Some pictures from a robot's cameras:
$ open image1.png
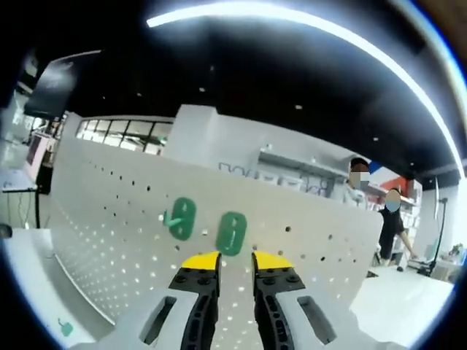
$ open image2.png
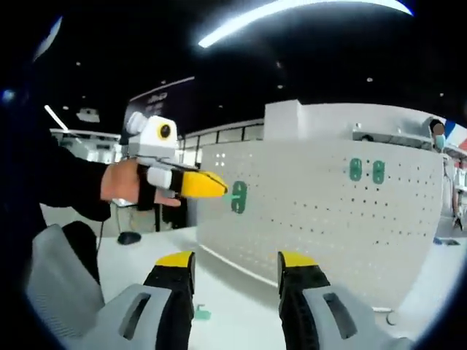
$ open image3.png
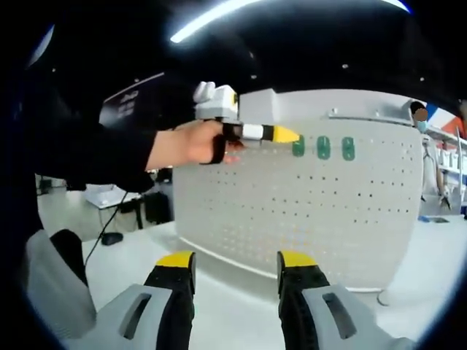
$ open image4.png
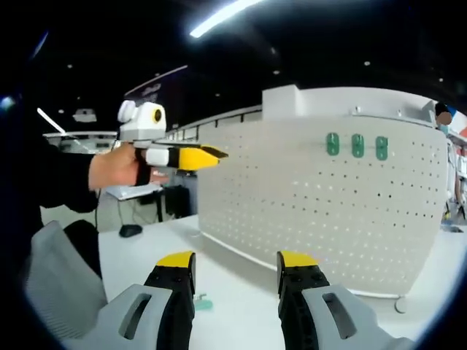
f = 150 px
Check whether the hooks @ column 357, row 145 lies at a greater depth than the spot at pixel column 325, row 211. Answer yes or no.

No

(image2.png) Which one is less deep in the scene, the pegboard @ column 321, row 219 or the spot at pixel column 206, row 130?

The pegboard @ column 321, row 219

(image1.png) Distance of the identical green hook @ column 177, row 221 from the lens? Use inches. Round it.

6 in

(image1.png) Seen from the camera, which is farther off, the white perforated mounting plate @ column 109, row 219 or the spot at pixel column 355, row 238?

The white perforated mounting plate @ column 109, row 219

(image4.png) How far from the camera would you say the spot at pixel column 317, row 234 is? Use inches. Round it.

11 in

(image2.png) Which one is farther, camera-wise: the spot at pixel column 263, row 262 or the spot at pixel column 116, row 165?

The spot at pixel column 263, row 262

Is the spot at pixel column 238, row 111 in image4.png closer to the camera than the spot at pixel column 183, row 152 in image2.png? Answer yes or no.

Yes

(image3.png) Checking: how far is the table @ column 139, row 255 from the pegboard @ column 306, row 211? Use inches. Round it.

19 in

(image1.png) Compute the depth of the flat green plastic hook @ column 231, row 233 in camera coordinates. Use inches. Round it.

6 in

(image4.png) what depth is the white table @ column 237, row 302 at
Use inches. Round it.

9 in

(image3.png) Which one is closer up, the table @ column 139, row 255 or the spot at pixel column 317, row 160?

The spot at pixel column 317, row 160

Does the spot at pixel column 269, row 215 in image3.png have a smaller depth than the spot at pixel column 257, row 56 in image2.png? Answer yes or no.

Yes

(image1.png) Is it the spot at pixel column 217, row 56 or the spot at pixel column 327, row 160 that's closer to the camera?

The spot at pixel column 217, row 56

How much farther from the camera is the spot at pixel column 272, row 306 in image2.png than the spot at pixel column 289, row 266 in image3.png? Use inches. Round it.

7 in

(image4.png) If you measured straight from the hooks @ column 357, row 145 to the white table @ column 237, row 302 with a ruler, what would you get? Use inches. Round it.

15 in

